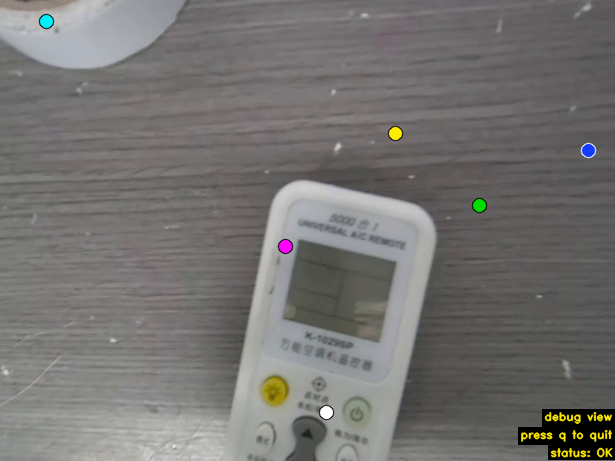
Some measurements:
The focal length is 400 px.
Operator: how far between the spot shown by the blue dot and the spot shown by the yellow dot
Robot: roughly 0.062 m
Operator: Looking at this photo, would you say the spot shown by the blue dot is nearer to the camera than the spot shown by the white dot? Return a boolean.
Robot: false
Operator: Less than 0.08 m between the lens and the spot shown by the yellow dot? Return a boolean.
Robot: false
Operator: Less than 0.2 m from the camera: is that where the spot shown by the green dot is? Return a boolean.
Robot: true
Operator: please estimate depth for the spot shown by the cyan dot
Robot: roughly 0.123 m
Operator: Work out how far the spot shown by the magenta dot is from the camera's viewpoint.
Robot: roughly 0.120 m
